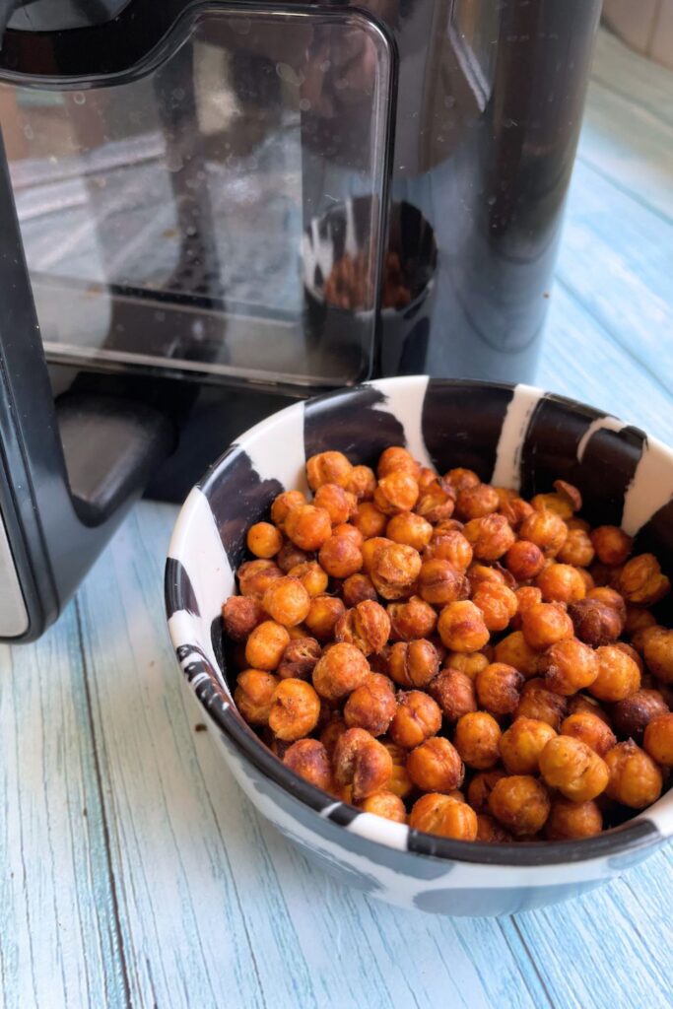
Ignore everything else; how wide is the crispy chickpea at (362, 763)?
Answer:
0.9 cm
